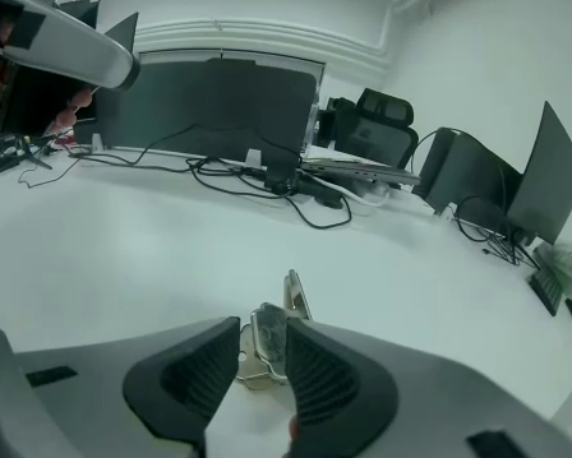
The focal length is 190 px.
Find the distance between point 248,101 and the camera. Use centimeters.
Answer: 39.5 cm
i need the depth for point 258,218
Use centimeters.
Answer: 32.2 cm
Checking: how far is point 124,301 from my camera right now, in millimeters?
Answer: 157 mm
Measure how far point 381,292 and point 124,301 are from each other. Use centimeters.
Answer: 30.9 cm
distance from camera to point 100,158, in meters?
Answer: 0.397 m
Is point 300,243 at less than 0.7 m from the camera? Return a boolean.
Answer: true
